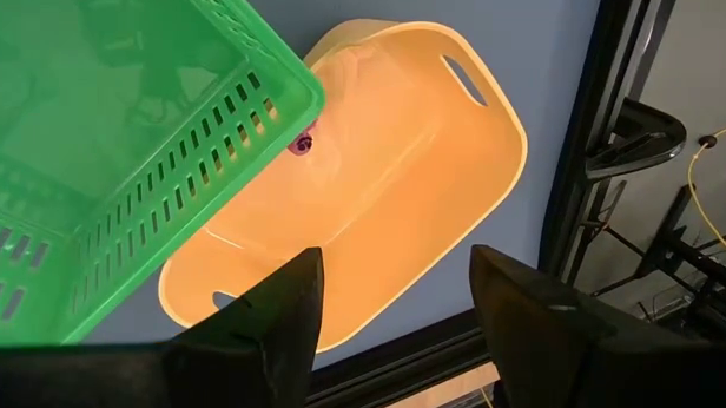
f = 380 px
From the viewpoint, the point at (681, 72) is farther than the point at (257, 34) by approximately 143 cm.
The estimated depth of the point at (31, 114) from the camera is 14 cm.
The estimated depth of the point at (574, 142) from the camera is 26 cm.
Seen from the camera, the point at (145, 47) lies at a depth of 15 cm.
From the viewpoint of this photo, the point at (479, 278) is 10 cm away.
